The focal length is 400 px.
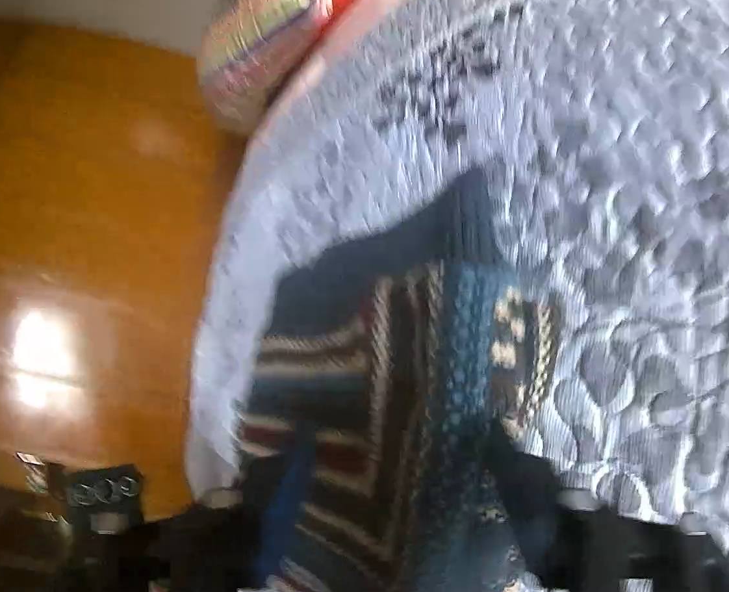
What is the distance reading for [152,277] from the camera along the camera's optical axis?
5.577 ft

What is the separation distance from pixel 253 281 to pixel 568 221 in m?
0.480

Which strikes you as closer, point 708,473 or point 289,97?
point 708,473

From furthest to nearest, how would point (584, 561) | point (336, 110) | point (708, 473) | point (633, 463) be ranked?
point (336, 110) → point (633, 463) → point (708, 473) → point (584, 561)

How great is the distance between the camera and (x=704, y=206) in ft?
0.391

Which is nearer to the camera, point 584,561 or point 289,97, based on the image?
point 584,561

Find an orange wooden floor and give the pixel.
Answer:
[41, 225]

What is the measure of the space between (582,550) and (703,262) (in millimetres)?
131

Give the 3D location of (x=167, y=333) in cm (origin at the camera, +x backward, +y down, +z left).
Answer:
(-170.2, 15.6, 92.5)

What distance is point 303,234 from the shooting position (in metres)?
0.453

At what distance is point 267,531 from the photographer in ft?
0.247

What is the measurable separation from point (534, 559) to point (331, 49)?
0.673 metres

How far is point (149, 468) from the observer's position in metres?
1.518

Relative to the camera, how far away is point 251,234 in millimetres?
641

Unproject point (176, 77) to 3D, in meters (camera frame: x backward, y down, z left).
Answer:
(-1.864, -1.267, 1.102)

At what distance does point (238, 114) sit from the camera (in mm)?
808

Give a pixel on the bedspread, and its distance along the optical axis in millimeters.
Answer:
(724, 225), 111 millimeters

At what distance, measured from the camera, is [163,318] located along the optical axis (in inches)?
66.97

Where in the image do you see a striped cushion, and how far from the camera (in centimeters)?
(263,31), 56.2 centimeters

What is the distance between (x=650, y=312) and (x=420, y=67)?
0.289 meters
